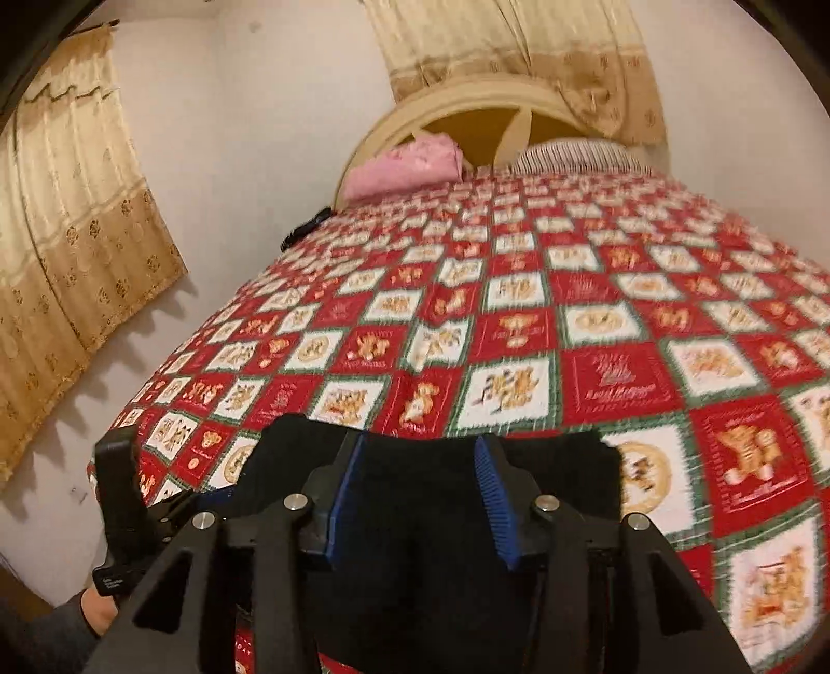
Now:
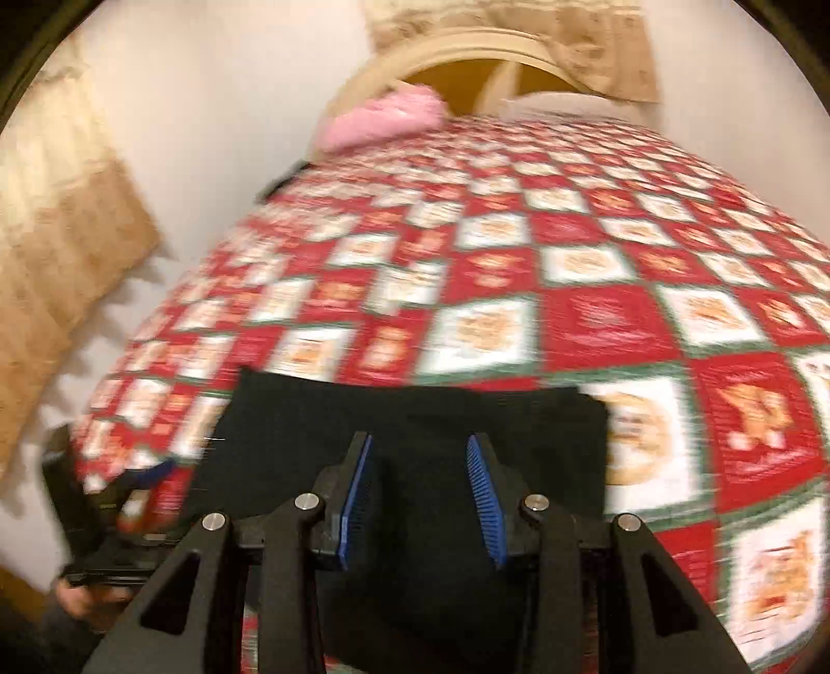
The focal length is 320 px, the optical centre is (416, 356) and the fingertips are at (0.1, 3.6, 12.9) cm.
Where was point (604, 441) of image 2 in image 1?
[615, 483]
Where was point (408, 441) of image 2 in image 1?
[432, 477]
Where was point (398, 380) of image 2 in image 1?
[433, 433]
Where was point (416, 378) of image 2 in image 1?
[450, 431]
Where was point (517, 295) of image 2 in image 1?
[538, 354]
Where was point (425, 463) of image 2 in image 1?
[447, 495]
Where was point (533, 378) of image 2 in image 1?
[553, 430]
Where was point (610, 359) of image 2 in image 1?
[621, 412]
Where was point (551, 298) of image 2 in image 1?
[569, 357]
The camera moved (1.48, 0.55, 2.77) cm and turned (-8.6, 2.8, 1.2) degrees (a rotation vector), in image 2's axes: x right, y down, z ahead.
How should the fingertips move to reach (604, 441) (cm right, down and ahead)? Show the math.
In image 1: (615, 483)
Lens distortion: too large to triangulate
Estimated depth: about 13.6 cm
Right of the camera: about 9.4 cm
Down from the camera: about 4.3 cm
From the fingertips = (right, down, depth) - fingertips = (9.4, 4.3, 13.6) - (0.1, 3.6, 12.9) = (9.3, 0.7, 0.7) cm
Would closing now pinch that exact spot? no
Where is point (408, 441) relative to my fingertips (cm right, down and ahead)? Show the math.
In image 1: (432, 477)
Lens distortion: too large to triangulate
Estimated depth: about 18.7 cm
Right of the camera: about -0.5 cm
Down from the camera: about 5.2 cm
From the fingertips = (right, down, depth) - fingertips = (-0.5, 5.2, 18.7) - (0.1, 3.6, 12.9) = (-0.6, 1.6, 5.8) cm
Would closing now pinch that exact spot? no
